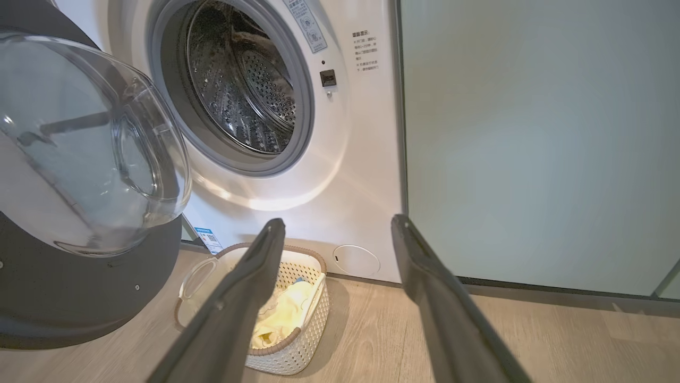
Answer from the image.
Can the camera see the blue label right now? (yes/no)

yes

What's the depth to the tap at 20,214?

not in view

